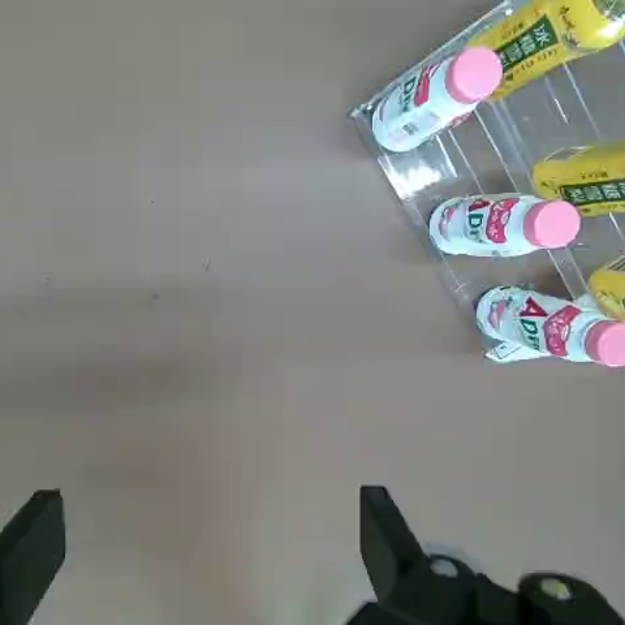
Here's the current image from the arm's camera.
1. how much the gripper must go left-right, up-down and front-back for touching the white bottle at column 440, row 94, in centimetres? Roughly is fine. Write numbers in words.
Right by seventeen centimetres, up by twenty-one centimetres, forward by twenty-nine centimetres
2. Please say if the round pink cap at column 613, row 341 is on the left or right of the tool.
Right
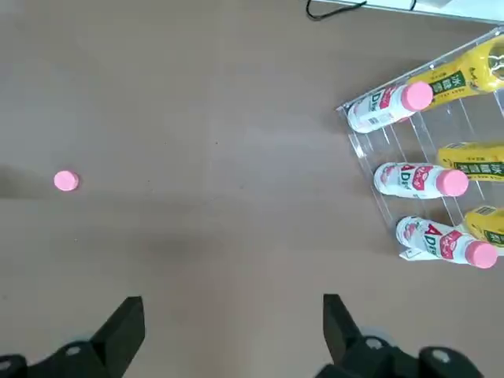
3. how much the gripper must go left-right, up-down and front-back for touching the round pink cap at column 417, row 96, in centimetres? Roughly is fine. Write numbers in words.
Right by twenty-four centimetres, up by sixteen centimetres, forward by thirty centimetres
